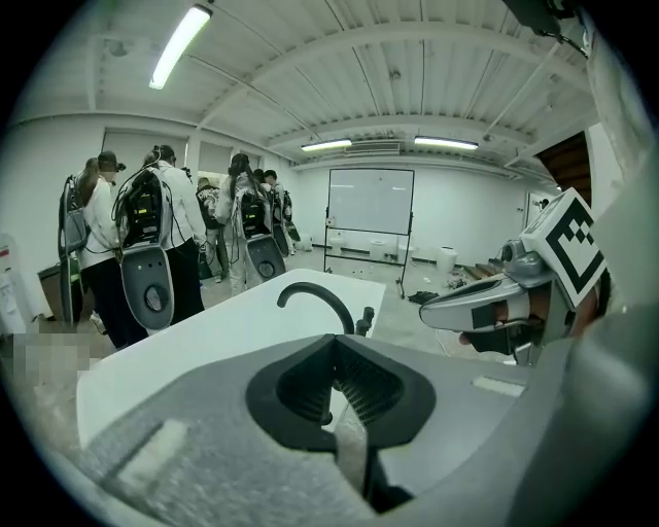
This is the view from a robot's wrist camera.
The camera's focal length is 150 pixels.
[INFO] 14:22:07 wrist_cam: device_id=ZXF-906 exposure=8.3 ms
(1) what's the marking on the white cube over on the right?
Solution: It has a blocky black-and-white square pattern, like a fiducial marker.
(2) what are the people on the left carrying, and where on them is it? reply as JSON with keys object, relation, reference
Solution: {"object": "backpacks", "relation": "on", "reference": "people's backs"}
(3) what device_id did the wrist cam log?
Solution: The logged device_id is ZXF-906.
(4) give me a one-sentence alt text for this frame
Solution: Fisheye view past a dark gripper toward a black arched spout, with a group of people and a whiteboard in a white room behind.
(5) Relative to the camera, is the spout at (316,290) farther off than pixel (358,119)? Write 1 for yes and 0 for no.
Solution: 0
